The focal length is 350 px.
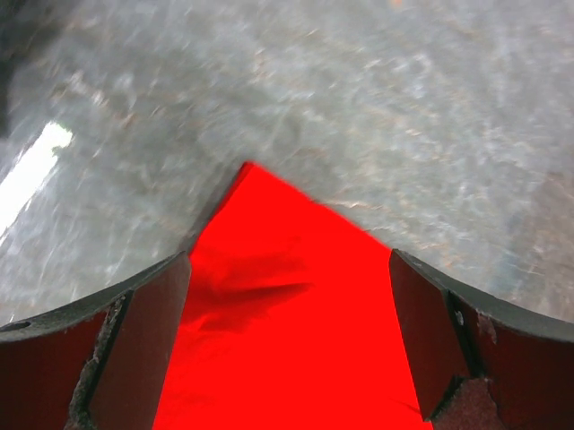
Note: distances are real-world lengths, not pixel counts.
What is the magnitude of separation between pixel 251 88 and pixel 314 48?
6.0 centimetres

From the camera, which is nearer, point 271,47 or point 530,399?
point 530,399

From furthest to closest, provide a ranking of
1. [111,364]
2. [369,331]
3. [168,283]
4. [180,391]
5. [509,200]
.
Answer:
[509,200] → [369,331] → [180,391] → [168,283] → [111,364]

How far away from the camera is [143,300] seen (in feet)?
0.34

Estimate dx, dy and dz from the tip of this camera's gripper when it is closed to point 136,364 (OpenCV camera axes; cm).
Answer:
(-4.2, 2.3, -5.1)

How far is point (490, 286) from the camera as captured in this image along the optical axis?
416mm

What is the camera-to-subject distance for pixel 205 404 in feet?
0.82

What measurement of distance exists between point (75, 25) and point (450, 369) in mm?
234

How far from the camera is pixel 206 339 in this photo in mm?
243

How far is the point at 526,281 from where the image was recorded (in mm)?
456

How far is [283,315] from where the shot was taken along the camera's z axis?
259 mm

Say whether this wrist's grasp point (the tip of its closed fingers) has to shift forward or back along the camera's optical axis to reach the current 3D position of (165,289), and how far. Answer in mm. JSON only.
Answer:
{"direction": "back", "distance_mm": 29}

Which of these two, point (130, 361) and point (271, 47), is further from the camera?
point (271, 47)

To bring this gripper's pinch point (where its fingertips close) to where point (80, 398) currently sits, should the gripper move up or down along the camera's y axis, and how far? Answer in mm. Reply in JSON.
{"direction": "down", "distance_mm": 20}

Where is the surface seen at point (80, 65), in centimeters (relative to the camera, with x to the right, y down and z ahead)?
(-11.6, -8.3, 19.1)

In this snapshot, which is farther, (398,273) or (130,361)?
(398,273)

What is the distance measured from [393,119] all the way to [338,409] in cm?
26.3

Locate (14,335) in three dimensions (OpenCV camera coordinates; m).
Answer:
(-0.053, 0.023, 0.066)

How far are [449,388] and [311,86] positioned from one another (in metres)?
0.22

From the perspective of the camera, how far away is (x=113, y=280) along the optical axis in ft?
0.71

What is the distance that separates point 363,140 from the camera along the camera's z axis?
292mm

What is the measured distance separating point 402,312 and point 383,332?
8.54 inches

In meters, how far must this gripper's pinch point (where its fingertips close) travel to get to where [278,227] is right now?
0.11

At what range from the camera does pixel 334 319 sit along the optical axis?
29.6 cm

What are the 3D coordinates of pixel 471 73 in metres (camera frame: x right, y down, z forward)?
(0.177, -0.141, 0.343)

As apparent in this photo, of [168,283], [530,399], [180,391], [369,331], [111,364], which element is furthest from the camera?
[369,331]

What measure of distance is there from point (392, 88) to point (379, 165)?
2.60 inches
